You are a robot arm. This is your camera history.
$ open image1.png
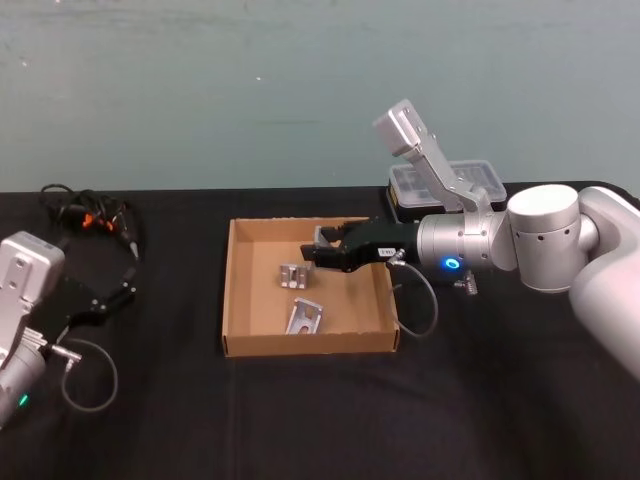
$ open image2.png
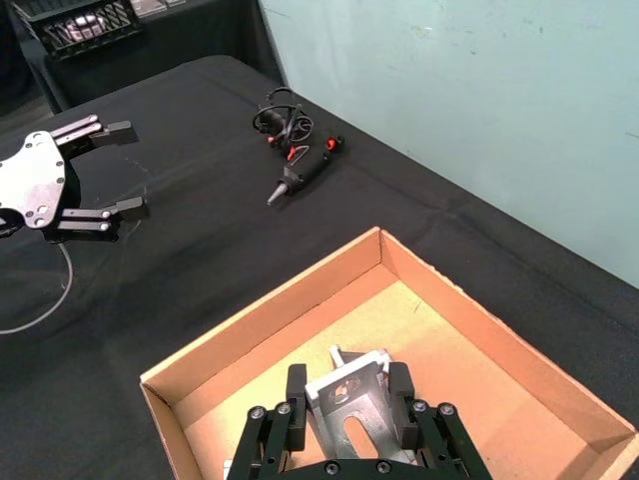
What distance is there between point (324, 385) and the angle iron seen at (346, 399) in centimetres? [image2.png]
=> 1.8cm
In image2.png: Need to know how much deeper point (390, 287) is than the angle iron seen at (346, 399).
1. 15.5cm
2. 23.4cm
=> 1
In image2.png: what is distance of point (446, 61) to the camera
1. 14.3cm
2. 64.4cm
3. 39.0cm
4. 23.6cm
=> 2
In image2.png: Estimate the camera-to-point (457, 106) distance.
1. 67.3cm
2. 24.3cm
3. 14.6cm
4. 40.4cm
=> 1
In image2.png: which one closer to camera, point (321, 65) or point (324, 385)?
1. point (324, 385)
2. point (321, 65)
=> 1
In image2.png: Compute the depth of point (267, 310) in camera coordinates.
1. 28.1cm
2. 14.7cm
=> 1
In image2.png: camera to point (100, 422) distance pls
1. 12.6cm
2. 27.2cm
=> 2
